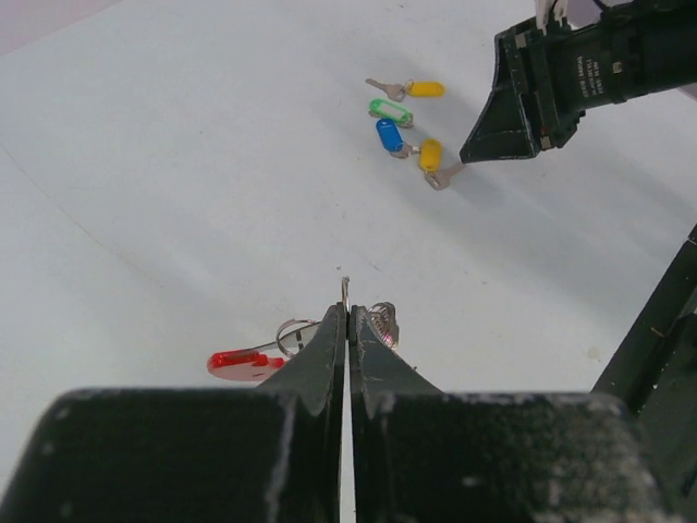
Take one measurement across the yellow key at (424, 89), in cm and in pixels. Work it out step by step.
Actual size ≈ 4.9 cm
Edge pixels: (406, 89), (444, 89)
Size in the image = 444 − 406 = 38 px
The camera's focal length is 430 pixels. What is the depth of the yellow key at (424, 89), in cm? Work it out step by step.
Depth = focal length × actual size ÷ size in the image = 430 × 4.9 ÷ 38 = 55.4 cm
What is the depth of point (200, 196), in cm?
43.1
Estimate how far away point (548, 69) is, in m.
0.312
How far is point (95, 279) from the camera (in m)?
0.383
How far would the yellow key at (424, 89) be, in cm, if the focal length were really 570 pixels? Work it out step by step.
Depth = focal length × actual size ÷ size in the image = 570 × 4.9 ÷ 38 = 73.5 cm
